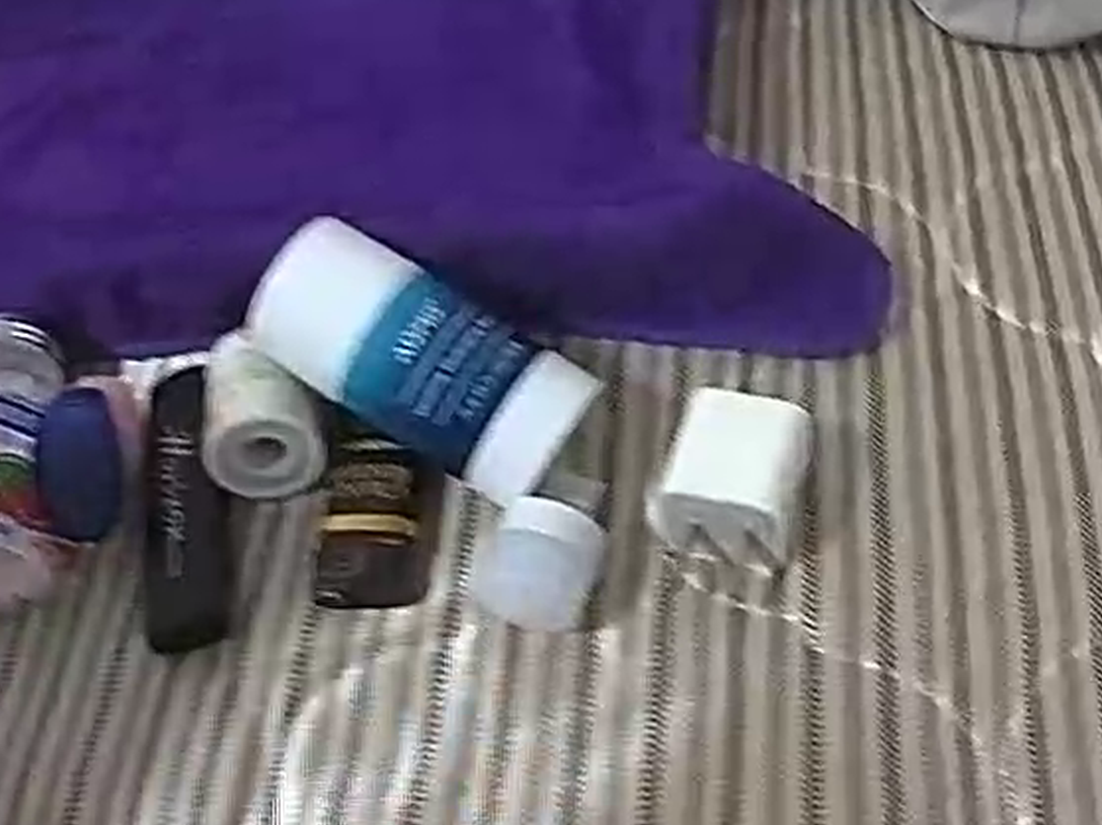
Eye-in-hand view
### Does the white plastic charger plug measure narrower than 0.05 meters?
Yes.

### To move the round white-and-blue bottle at [423, 350] onto the spot where the white plastic charger plug at [727, 468] is, which way and how far in camera left/right, up/down and forward/back?
Right: 0.065 meters / down: 0.026 meters / forward: 0.002 meters.

